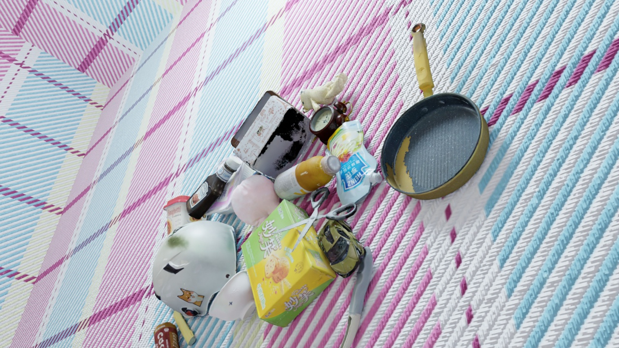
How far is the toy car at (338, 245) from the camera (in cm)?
81.8
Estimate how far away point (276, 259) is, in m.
0.872
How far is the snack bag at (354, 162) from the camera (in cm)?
91.5
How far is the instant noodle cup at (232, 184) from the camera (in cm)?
122.0
